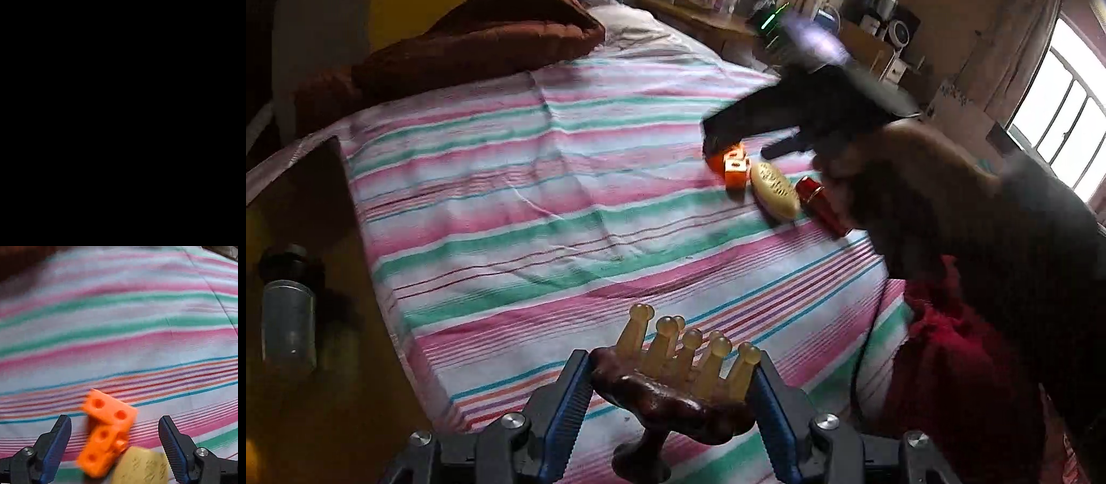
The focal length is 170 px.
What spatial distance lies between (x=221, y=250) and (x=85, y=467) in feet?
3.051

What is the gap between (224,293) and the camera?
212mm

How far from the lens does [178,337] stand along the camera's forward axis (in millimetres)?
172

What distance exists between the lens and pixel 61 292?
7.91 inches

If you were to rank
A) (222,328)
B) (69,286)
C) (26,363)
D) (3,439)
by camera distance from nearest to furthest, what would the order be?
(3,439) → (26,363) → (222,328) → (69,286)

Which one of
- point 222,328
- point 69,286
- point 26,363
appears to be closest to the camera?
point 26,363

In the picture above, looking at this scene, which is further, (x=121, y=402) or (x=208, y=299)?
(x=208, y=299)

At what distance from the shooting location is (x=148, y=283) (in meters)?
0.208

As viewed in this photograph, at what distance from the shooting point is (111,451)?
109mm

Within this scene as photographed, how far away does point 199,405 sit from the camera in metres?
0.141

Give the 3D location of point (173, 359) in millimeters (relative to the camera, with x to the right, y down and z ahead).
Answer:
(54, -6, 161)

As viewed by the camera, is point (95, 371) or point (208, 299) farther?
point (208, 299)

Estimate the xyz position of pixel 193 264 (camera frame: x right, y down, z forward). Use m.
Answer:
(0.132, -0.180, 0.240)

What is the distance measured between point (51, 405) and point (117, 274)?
19.1 centimetres

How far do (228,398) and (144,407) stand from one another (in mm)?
91

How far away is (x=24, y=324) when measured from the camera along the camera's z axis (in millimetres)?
179

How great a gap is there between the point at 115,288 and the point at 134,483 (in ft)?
0.691

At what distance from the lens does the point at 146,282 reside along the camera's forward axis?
0.687 feet

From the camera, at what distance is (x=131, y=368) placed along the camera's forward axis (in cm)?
15.6

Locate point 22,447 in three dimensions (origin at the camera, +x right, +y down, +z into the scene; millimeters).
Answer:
(-87, 74, 121)

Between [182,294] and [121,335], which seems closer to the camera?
[121,335]

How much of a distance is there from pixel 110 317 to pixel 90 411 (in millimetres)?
107

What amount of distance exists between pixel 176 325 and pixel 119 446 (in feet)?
0.459
